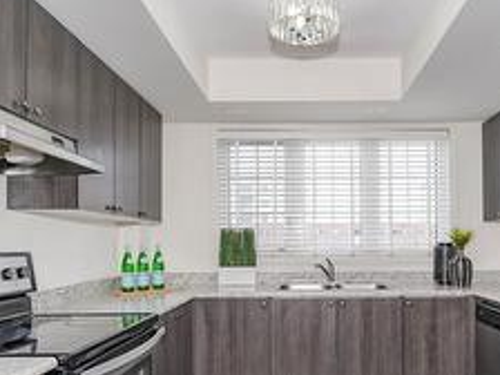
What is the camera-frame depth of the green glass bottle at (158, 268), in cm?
345.3
